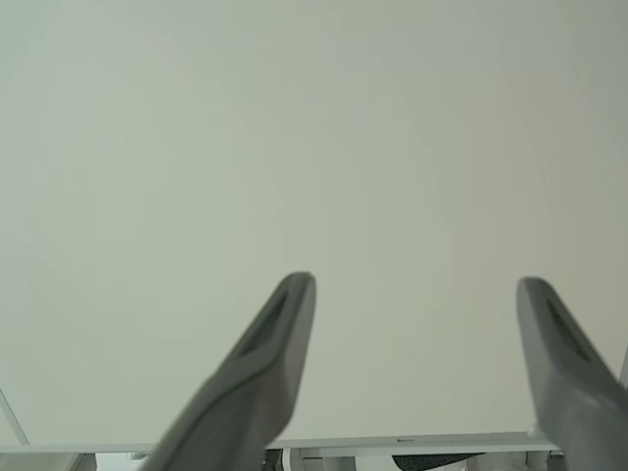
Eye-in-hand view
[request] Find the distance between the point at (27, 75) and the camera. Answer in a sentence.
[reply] I'd estimate 73.7 cm.
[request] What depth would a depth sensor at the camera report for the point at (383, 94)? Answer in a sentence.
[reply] I'd say 68.5 cm.
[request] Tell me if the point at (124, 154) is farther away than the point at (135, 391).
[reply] No
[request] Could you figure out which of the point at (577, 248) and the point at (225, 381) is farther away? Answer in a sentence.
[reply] The point at (577, 248) is further.
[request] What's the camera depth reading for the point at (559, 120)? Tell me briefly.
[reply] Close to 66.1 cm.
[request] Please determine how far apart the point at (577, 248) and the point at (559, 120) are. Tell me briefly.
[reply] Around 21.5 cm, point to point.
